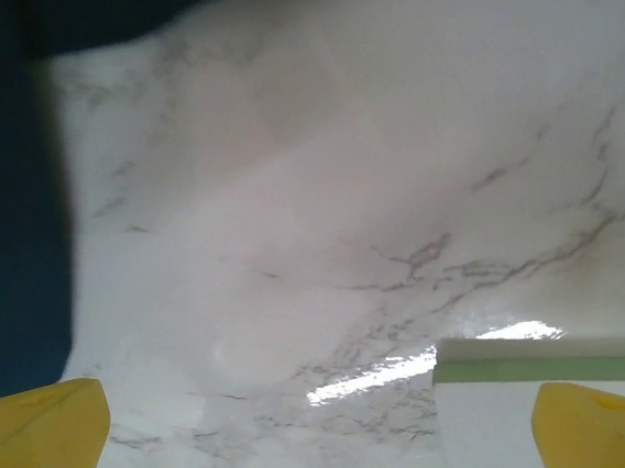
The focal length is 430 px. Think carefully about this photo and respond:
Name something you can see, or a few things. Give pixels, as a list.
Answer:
- green band [549,369]

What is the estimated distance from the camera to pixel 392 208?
0.387 feet

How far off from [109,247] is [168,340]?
0.041m

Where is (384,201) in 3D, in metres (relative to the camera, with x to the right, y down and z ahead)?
(0.020, -0.009, 0.118)

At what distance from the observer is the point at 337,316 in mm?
135

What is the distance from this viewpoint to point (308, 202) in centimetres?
12.6

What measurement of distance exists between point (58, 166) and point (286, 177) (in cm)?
8.9

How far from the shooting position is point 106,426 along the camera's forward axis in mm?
96

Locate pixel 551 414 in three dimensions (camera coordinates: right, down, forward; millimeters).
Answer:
(49, 37, 86)

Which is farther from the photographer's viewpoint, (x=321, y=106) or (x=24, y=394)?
(x=321, y=106)

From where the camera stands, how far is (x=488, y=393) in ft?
0.411

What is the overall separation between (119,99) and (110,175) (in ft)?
0.087

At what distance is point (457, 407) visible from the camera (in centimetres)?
13.0

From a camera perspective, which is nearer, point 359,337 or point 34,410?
point 34,410

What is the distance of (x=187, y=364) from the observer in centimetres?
16.5

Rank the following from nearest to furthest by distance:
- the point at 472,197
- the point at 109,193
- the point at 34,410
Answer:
the point at 34,410
the point at 472,197
the point at 109,193

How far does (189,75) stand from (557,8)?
0.315 feet

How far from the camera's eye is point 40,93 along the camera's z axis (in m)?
0.146
